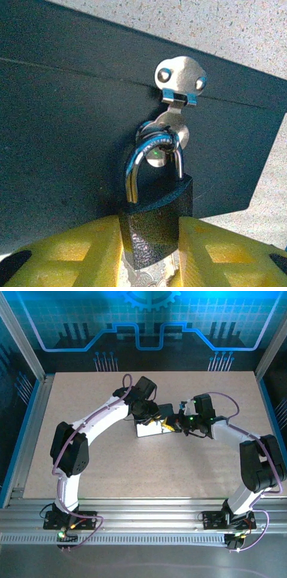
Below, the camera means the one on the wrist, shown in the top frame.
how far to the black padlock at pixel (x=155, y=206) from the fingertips approx. 0.018m
